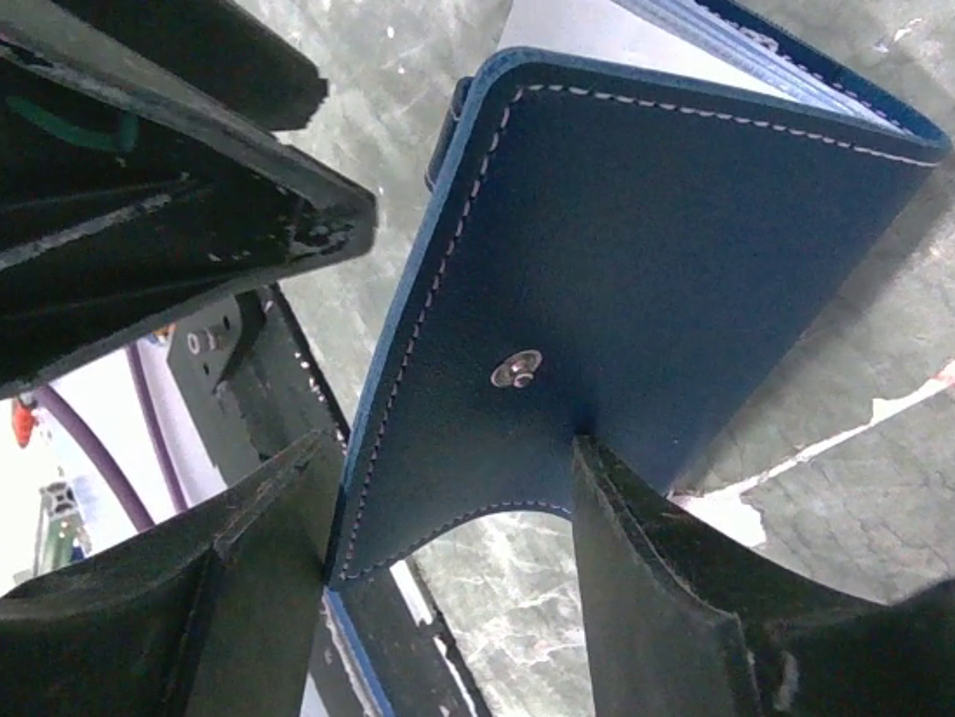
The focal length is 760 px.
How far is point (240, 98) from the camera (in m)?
0.167
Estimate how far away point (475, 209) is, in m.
0.085
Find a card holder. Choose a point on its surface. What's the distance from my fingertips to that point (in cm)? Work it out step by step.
Where the fingertips would meet: pixel (452, 450), depth ≈ 14.9 cm
Card holder: pixel (660, 211), depth ≈ 9.7 cm
Forward = object depth − fingertip depth = 9.7 − 14.9 = -5.2 cm
Right of the fingertips ≈ 2.9 cm
Down from the fingertips ≈ -3.7 cm
Total distance = √(forward² + right² + down²) = √((-5.2)² + 2.9² + (-3.7)²) = 7.0 cm
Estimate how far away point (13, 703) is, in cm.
5.0
